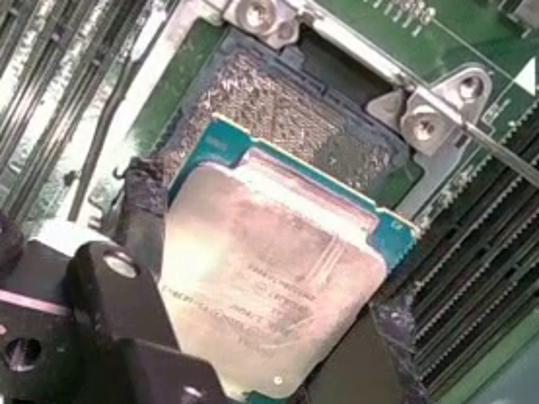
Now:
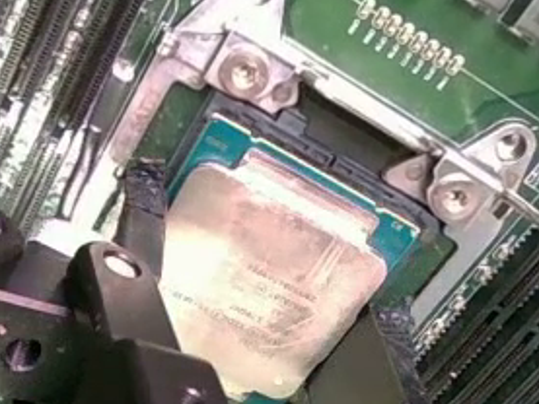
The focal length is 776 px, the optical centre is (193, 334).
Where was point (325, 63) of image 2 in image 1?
[322, 7]
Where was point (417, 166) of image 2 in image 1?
[393, 99]
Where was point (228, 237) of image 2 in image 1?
moved
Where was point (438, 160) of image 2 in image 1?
[411, 94]
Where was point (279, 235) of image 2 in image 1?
moved
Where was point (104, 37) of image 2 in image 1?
out of view
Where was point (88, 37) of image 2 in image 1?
out of view
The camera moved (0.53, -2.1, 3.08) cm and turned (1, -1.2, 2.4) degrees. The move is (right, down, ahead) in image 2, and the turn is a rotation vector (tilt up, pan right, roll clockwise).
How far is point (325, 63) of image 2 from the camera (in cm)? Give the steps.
Match in image 1: (322, 7)
Lens distortion: small
Without the rotation = (322, 7) rotated by (-1, 1.2, -2.4) degrees = (324, 16)
Disparity in y = 16 − 63 = -47 px
Pixels from centre = 16 − 334 = -318 px
Depth = (focal length × move down − pixels from centre × move ahead) / disparity = (776 × (-2.1) − (-318) × 3.08) / (-47) = (-1629.6 − (-979.44)) / (-47) = -650.16 / (-47) = 13.8 cm
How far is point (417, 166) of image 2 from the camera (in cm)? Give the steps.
Match in image 1: (393, 99)
Lens distortion: small
Without the rotation = (393, 99) rotated by (-1, 1.2, -2.4) degrees = (400, 104)
Disparity in y = 104 − 166 = -62 px
Pixels from centre = 104 − 334 = -230 px
Depth = (focal length × move down − pixels from centre × move ahead) / disparity = (776 × (-2.1) − (-230) × 3.08) / (-62) = (-1629.6 − (-708.4)) / (-62) = -921.2 / (-62) = 14.9 cm
